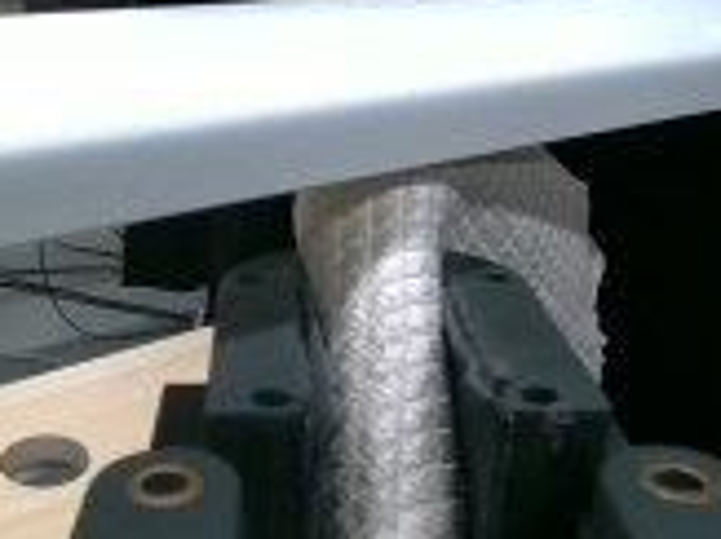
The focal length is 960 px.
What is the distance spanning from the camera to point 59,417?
1.851 feet

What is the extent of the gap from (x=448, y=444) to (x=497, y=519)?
0.012 meters

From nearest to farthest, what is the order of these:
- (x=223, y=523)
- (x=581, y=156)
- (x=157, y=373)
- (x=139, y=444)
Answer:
(x=223, y=523) < (x=139, y=444) < (x=157, y=373) < (x=581, y=156)

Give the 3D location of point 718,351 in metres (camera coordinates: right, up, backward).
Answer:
(0.431, -0.099, -1.196)

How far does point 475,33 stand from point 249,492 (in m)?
0.046

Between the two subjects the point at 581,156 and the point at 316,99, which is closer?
the point at 316,99

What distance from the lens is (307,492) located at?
0.079 m

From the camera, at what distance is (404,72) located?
0.075 metres

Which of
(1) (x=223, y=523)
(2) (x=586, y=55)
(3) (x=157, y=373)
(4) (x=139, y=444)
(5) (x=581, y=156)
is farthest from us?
(5) (x=581, y=156)

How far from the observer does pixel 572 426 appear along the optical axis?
7.8 cm

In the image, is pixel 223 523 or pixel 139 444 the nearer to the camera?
pixel 223 523

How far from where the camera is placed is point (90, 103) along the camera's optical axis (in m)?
0.062

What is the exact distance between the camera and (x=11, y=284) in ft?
6.888

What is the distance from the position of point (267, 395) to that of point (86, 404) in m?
0.531

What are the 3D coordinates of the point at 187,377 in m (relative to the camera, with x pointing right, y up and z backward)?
(-0.114, -0.071, -0.625)

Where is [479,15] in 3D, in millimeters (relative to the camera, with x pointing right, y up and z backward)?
(13, 29, -110)

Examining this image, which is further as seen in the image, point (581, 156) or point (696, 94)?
point (581, 156)

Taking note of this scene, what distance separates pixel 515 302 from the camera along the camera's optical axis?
9.8cm

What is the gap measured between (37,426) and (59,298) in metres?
1.560

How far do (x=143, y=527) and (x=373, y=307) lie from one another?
40 millimetres

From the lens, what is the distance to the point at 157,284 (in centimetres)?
179.5

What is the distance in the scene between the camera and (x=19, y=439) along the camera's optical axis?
540 millimetres

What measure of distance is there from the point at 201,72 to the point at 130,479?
3.0cm
